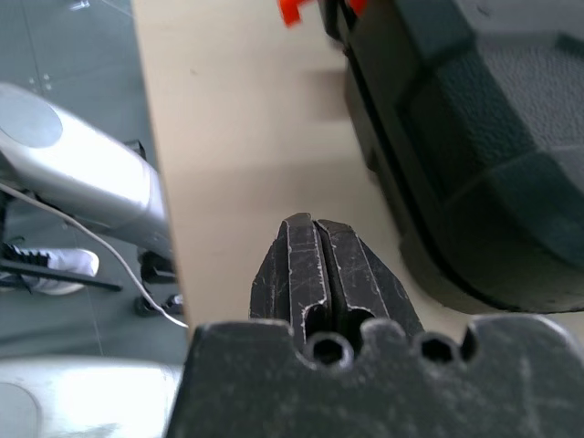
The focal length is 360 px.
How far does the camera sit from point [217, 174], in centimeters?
Somewhere near 15.0 cm.
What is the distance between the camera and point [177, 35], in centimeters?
Its depth is about 18.6 cm.
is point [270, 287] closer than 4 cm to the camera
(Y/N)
N
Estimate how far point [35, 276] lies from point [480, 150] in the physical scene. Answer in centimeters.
They're about 84.1 cm apart.
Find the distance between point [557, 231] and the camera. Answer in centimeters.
I'd estimate 8.1 cm.
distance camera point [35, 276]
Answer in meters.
Its depth is about 0.711 m.
